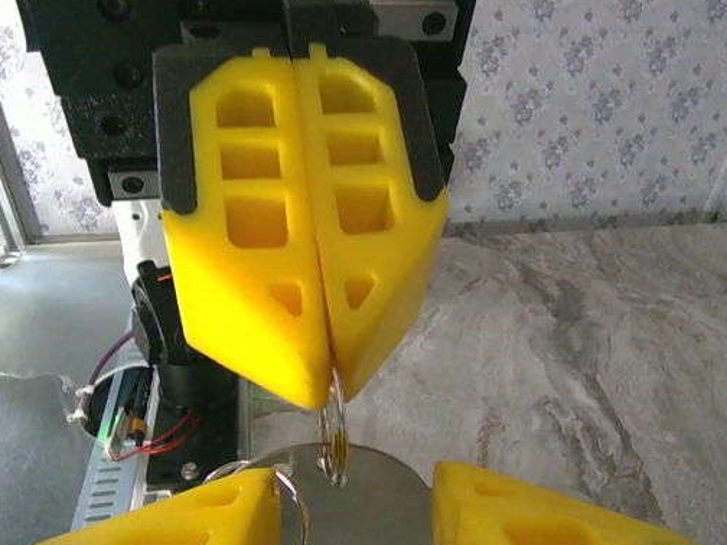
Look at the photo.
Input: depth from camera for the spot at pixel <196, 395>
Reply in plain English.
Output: The camera depth at the spot at pixel <196, 395> is 469 mm.
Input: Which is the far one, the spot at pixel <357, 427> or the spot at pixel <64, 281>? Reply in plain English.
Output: Comparing how far the spot at pixel <357, 427> and the spot at pixel <64, 281> are from the camera, the farther is the spot at pixel <64, 281>.
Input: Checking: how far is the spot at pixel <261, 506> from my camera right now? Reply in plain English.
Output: From the lens, the spot at pixel <261, 506> is about 78 mm away.
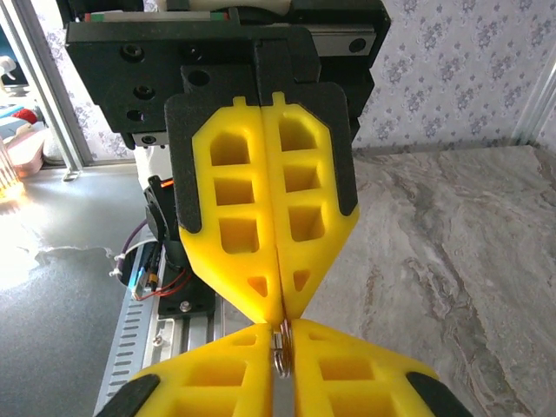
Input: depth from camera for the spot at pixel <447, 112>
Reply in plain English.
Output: The camera depth at the spot at pixel <447, 112> is 762 mm.
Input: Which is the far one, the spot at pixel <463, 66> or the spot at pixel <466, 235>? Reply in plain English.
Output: Comparing how far the spot at pixel <463, 66> and the spot at pixel <466, 235> are from the camera, the farther is the spot at pixel <463, 66>.
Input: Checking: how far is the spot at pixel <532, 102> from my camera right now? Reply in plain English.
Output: From the lens, the spot at pixel <532, 102> is about 768 mm away.
